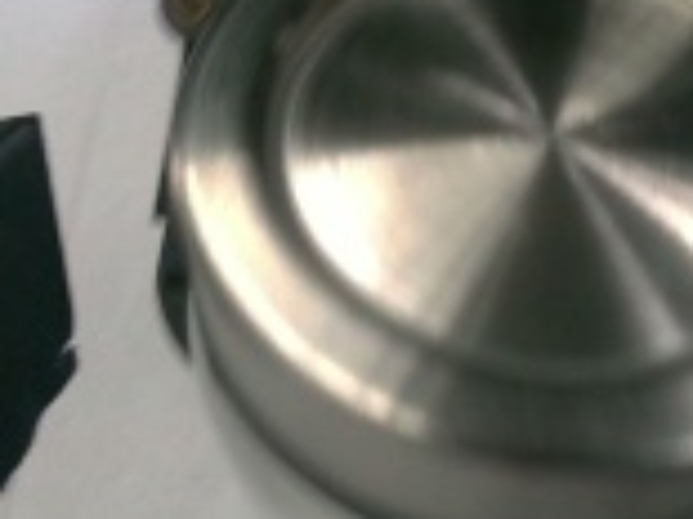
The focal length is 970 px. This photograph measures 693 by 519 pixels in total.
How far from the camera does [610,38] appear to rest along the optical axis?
0.343 ft

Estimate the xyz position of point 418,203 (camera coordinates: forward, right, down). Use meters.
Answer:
(0.090, 0.007, -0.005)

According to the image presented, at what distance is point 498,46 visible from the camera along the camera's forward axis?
10.4 centimetres

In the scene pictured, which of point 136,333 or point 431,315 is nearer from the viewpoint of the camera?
point 431,315

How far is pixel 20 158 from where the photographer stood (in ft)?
0.288

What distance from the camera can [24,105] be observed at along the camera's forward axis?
11.36 inches

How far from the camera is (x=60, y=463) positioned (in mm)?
229

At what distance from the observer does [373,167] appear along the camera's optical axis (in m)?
0.091

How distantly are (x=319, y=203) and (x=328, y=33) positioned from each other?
0.017 m

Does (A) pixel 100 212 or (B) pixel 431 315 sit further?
(A) pixel 100 212

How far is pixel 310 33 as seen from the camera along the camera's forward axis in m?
0.095

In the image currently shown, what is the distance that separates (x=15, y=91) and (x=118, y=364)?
0.323 ft

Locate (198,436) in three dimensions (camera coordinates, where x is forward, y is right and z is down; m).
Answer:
(0.231, -0.034, 0.041)

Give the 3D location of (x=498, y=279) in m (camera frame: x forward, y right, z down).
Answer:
(0.087, 0.014, 0.002)

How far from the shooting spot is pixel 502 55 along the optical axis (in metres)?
0.101

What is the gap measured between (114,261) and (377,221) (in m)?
0.179

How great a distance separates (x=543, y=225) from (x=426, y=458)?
2.6cm

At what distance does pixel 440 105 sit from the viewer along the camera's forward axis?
9.4cm
